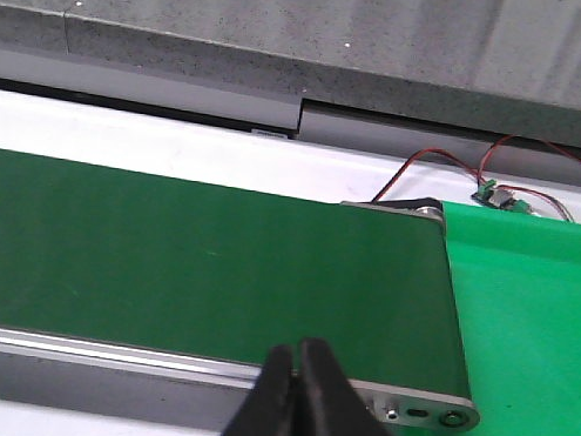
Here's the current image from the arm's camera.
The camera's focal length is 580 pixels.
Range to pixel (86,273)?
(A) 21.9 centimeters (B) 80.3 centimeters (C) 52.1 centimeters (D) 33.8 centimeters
(D)
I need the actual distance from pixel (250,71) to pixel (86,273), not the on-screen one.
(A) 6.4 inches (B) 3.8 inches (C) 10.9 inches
(C)
